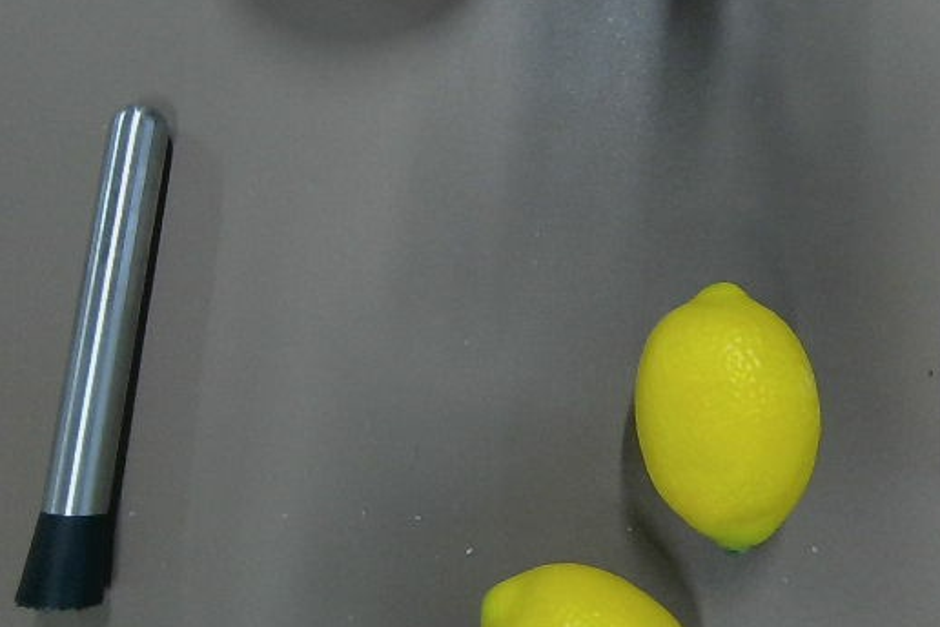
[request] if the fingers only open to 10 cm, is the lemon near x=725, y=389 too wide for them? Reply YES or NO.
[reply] NO
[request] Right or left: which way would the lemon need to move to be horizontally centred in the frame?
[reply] left
